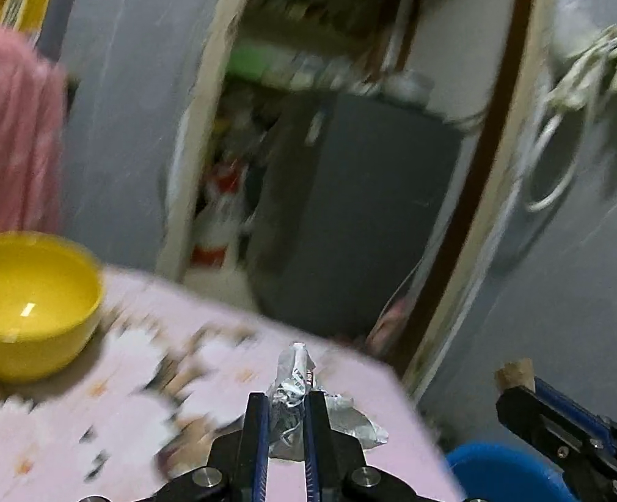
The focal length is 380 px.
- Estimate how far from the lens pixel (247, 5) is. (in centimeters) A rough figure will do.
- 155 cm
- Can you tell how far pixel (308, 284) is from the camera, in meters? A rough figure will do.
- 1.21 m
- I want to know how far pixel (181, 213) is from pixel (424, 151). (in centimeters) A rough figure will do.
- 81 cm
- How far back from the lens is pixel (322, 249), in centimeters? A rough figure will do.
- 116 cm
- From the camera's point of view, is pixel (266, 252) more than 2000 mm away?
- No
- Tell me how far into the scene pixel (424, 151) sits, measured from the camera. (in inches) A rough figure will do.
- 45 in
